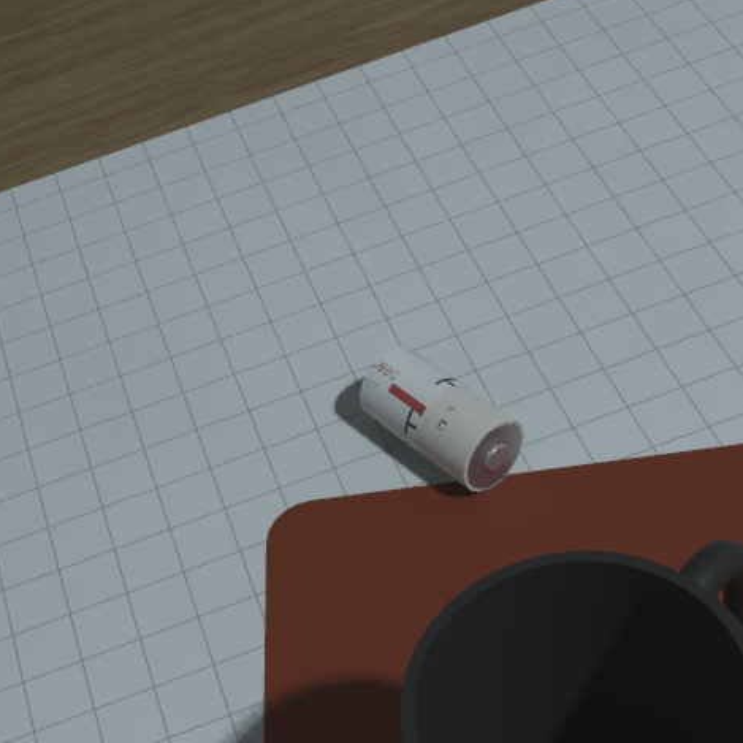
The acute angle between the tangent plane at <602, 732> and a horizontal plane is 90°.
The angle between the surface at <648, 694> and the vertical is 0°.
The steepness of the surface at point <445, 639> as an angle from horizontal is 89°.
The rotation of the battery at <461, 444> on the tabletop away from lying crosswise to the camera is 49°.
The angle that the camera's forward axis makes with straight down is 44°.
